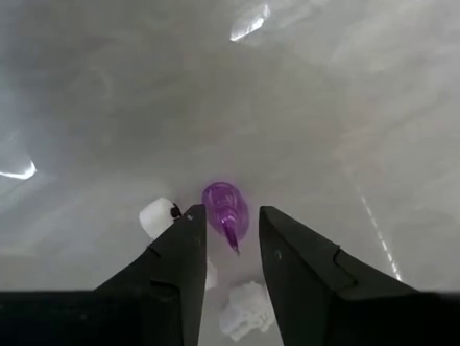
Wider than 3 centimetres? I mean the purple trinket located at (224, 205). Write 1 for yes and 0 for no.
0
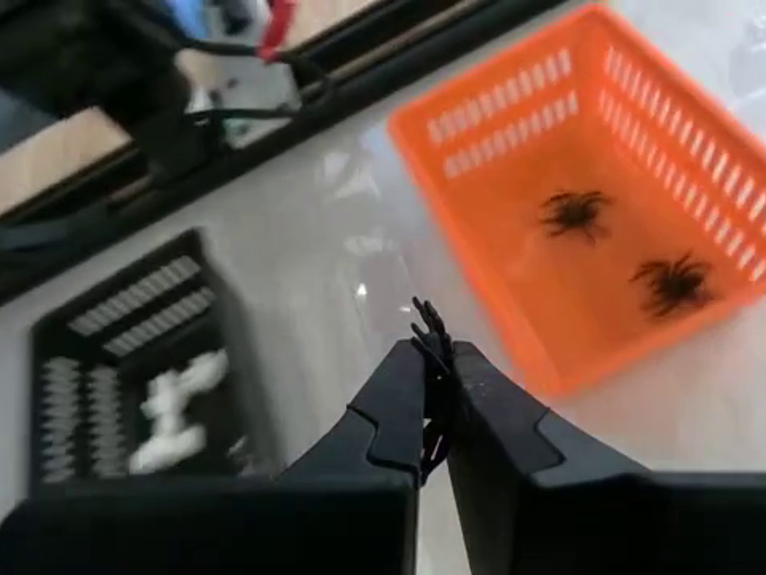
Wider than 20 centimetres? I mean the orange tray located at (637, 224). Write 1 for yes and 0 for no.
0
